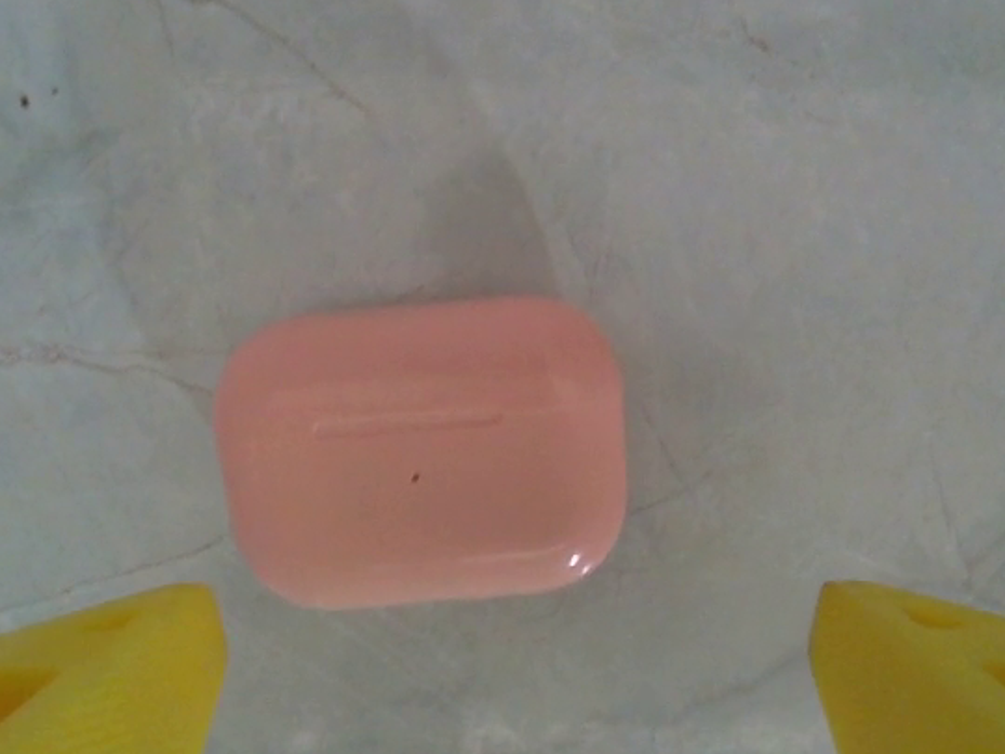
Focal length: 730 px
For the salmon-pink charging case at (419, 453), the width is 6 cm.
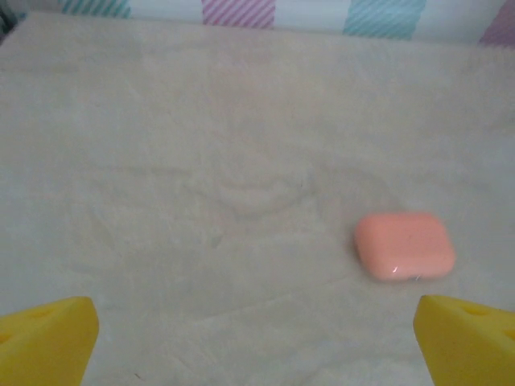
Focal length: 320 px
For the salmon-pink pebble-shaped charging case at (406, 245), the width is 6 cm.
